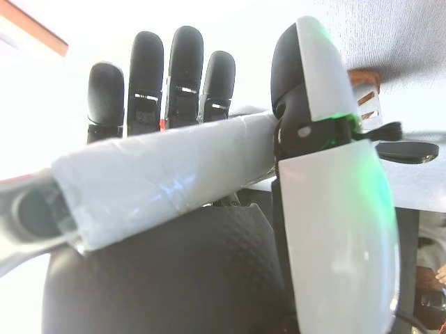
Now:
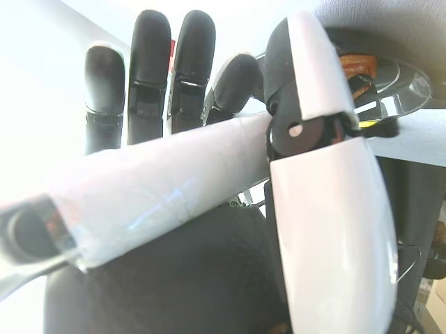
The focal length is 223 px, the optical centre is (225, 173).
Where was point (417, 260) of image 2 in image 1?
[405, 308]
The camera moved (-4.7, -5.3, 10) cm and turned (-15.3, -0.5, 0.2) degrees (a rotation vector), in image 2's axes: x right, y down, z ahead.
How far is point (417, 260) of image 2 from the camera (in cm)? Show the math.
Same point in image 1: (405, 308)
Lens distortion: too large to triangulate
Estimated depth ≈ 88.3 cm
